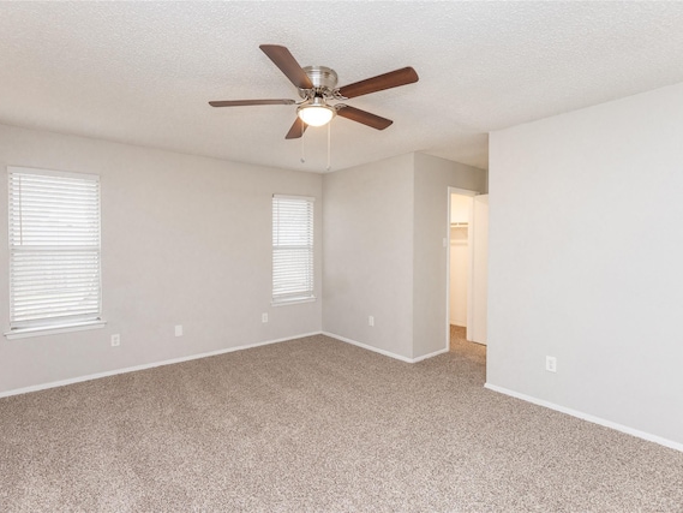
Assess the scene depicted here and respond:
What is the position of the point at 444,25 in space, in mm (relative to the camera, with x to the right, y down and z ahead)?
(505, -1128, 1832)

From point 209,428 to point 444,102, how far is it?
2.99 meters

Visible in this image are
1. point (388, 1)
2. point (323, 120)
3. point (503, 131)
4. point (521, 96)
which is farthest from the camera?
point (503, 131)

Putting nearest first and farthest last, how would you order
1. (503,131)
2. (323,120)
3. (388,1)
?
(388,1) → (323,120) → (503,131)

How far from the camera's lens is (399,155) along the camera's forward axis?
4.40 metres

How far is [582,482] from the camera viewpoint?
7.07 feet

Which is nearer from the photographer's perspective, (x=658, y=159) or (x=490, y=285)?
(x=658, y=159)

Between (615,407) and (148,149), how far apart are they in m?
4.89

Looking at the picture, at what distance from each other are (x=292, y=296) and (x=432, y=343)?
2.07 meters

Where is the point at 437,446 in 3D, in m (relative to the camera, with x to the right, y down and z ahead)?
(0.65, 1.29, 2.54)

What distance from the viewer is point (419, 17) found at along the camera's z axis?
1.76 metres

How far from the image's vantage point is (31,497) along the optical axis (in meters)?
1.98

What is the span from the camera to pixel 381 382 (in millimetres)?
3679

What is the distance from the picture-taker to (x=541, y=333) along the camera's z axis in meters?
3.19

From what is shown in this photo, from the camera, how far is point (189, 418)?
2900mm

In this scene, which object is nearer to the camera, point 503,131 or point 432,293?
point 503,131

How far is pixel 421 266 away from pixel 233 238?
93.4 inches

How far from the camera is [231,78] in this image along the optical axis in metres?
2.36

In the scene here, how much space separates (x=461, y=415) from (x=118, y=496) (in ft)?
7.84

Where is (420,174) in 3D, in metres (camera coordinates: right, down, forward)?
(0.91, -0.94, 4.30)

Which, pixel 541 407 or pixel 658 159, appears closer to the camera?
pixel 658 159

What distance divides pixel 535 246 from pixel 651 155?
988 mm

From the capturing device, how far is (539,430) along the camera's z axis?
275 cm
